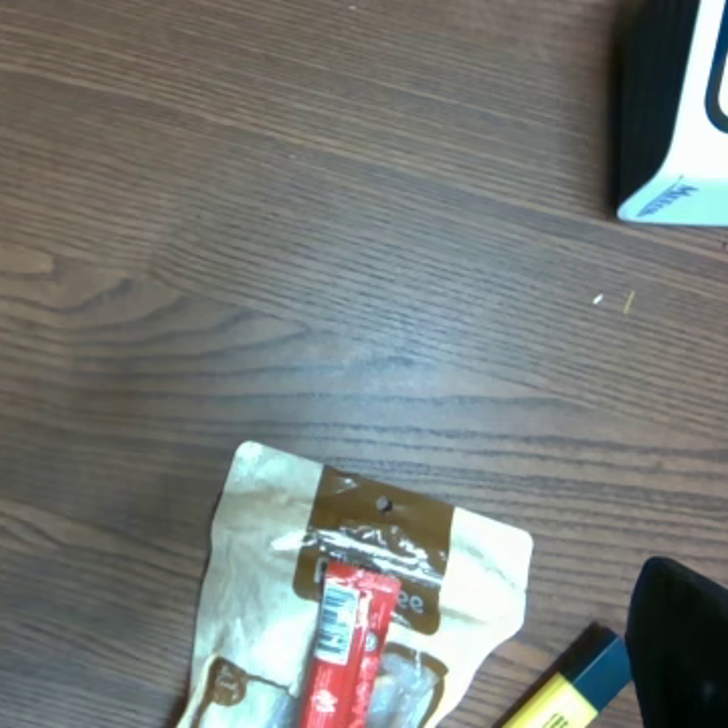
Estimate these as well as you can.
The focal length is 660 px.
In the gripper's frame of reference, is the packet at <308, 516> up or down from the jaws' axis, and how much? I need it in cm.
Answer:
Down 13.1 cm
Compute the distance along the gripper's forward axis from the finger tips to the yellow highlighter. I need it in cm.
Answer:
Around 14.5 cm
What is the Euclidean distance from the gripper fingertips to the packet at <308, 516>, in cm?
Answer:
Around 22.4 cm
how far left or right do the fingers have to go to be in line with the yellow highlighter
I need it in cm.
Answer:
Right 15.6 cm
